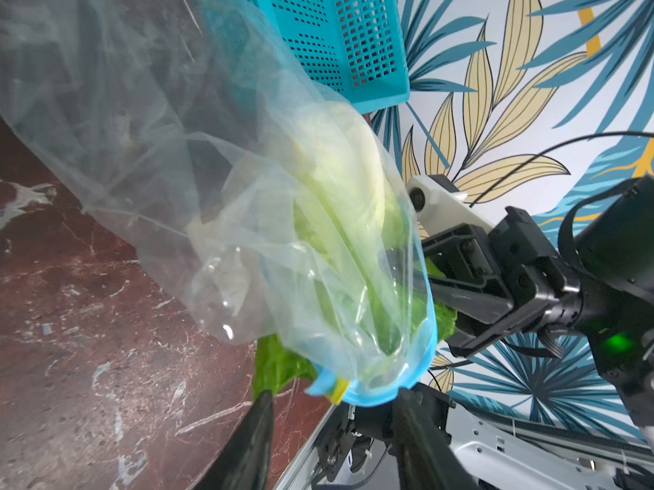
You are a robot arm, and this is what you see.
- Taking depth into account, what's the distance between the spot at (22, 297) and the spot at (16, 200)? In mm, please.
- 55 millimetres
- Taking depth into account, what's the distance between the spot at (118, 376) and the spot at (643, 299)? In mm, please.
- 372 millimetres
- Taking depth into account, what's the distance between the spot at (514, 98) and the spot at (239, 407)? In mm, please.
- 624 millimetres
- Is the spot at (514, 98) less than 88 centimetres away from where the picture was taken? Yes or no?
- yes
